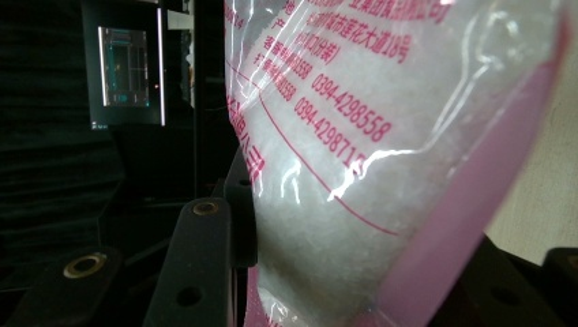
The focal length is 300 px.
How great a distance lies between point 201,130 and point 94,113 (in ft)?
3.792

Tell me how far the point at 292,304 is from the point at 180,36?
232.0 centimetres

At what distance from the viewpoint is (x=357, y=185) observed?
2.55 inches

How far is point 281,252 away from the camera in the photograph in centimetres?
7.9

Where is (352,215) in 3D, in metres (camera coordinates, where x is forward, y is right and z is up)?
(0.066, 0.014, -0.012)

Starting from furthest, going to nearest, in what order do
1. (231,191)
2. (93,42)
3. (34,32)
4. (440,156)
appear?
(34,32)
(93,42)
(231,191)
(440,156)

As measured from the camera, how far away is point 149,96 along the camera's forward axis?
7.080 feet

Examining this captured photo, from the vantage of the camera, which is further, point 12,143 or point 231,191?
point 12,143

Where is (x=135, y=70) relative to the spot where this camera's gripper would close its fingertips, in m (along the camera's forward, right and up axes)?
(1.984, -1.103, 0.670)

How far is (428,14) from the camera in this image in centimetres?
6.2

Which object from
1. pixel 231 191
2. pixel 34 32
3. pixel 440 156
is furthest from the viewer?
pixel 34 32

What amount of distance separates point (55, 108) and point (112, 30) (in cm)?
107.6

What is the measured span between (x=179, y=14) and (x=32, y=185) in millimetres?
2244

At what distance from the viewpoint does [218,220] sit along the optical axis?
0.074 metres

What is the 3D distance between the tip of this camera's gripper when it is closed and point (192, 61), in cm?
164.8

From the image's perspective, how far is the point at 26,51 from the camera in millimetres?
2430

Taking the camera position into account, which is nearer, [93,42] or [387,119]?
[387,119]

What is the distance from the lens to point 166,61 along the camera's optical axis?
2100 millimetres

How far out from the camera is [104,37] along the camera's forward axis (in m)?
2.003

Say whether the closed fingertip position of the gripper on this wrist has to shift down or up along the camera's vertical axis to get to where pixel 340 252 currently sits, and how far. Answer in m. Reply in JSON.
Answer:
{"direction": "down", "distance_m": 0.018}

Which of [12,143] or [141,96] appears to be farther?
[12,143]

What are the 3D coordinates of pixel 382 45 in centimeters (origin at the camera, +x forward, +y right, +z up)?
(6.9, 2.2, 2.8)

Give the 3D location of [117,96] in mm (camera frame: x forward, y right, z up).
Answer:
(2123, -1236, 490)

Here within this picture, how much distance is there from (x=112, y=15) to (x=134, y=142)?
90.0 cm

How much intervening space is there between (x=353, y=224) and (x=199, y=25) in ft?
5.140

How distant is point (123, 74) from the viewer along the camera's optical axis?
6.851ft

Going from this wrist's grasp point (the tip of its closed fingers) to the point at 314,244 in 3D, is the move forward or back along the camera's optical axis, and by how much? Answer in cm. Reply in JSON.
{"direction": "back", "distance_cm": 4.0}
